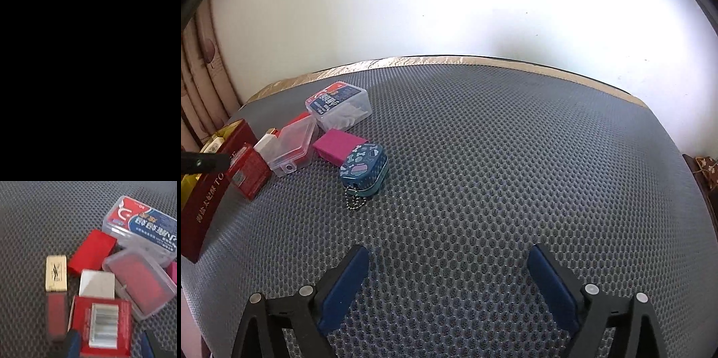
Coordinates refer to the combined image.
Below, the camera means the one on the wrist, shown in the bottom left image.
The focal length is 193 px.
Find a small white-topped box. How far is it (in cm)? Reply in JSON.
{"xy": [97, 283], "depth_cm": 16.5}
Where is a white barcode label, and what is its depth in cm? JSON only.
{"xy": [103, 330], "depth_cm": 13.2}
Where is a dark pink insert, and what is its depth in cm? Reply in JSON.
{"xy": [142, 283], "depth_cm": 18.5}
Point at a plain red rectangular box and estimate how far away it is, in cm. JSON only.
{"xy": [92, 251], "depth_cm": 19.5}
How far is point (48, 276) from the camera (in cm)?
16.8
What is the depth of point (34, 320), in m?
0.168
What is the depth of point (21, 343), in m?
0.155
